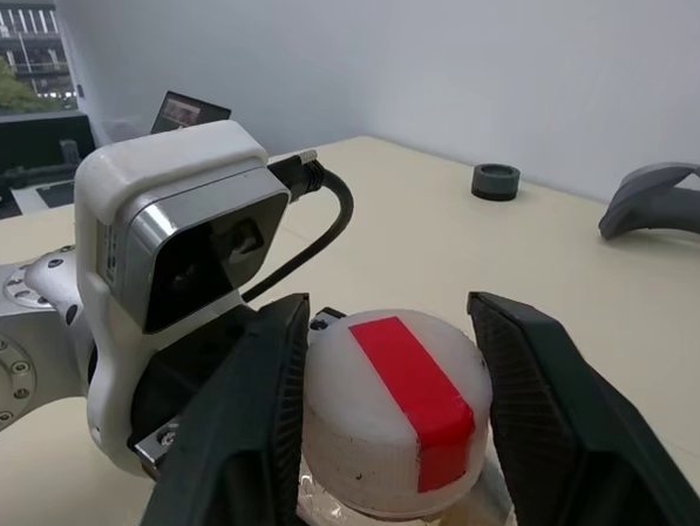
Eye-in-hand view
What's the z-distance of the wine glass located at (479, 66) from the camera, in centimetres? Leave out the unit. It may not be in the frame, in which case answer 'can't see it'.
can't see it

